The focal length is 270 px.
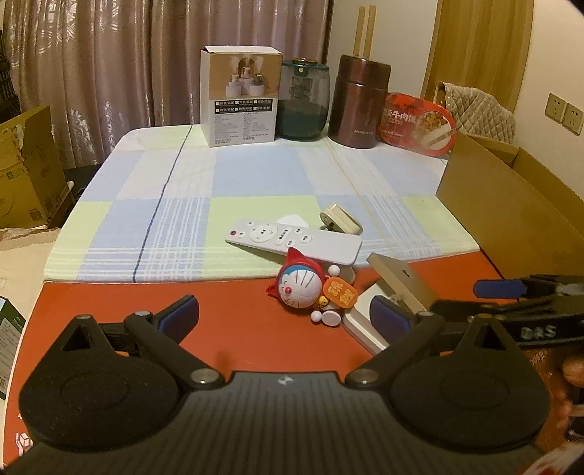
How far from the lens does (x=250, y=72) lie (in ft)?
1.37

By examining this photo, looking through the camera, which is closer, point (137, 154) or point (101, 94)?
point (137, 154)

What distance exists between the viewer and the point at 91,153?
1252 millimetres

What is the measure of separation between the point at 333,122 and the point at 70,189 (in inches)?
44.37

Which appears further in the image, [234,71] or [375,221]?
[234,71]

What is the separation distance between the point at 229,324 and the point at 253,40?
1343mm

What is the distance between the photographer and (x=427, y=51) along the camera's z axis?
0.56 meters

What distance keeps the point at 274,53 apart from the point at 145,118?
1108 millimetres

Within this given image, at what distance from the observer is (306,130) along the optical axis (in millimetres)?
526

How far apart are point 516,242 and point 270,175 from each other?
37.8 cm

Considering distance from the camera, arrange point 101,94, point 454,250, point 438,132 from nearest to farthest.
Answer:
point 454,250
point 438,132
point 101,94

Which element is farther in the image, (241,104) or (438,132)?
(438,132)

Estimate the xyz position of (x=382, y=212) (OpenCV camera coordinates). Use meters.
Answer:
(0.139, -0.029, 0.376)

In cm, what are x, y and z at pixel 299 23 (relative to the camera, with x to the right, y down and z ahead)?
(7.1, -107.0, 110.2)

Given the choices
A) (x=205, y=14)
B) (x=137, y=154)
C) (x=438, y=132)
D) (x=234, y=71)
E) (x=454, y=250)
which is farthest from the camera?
(x=205, y=14)

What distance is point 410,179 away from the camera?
18.49 inches

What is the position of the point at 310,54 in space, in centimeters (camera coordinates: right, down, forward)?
(12.9, -92.6, 120.3)

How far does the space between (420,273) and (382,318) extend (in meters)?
0.20

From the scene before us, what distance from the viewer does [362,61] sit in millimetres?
445

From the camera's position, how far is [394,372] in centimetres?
6.1

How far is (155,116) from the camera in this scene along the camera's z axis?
47.01 inches

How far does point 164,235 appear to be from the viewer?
29.8cm

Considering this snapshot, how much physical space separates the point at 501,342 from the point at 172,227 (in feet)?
1.07
